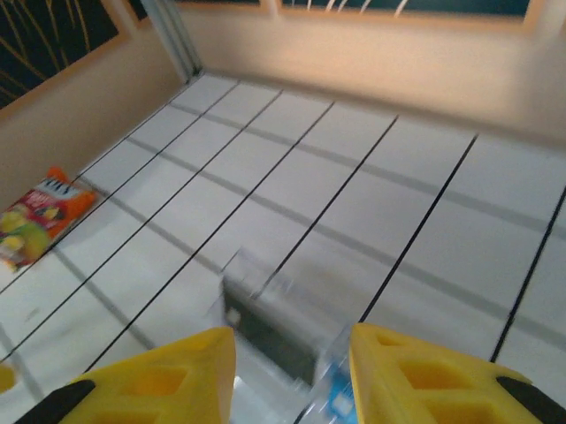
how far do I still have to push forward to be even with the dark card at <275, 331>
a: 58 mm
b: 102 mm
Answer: b
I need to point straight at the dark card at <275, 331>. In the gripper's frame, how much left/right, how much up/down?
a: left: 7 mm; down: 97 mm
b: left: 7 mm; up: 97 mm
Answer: a
